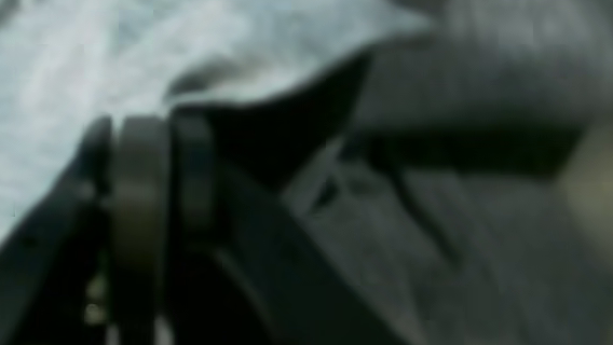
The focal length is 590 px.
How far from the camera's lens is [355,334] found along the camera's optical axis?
0.069 metres

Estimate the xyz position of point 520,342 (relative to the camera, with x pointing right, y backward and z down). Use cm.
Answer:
(5.3, -16.9, 4.4)

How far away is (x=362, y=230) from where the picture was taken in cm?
17.1

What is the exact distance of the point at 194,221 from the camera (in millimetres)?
89

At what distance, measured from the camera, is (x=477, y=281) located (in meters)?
0.170

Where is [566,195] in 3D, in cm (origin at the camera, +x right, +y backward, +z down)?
(6.9, -18.6, 0.7)

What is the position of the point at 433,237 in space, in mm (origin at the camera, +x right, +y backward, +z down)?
(33, -175, 18)

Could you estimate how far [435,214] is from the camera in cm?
17.4

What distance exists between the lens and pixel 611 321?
18.9 centimetres

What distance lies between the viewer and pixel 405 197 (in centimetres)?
17.8

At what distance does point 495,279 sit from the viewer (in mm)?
171

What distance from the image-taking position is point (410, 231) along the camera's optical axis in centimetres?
17.4
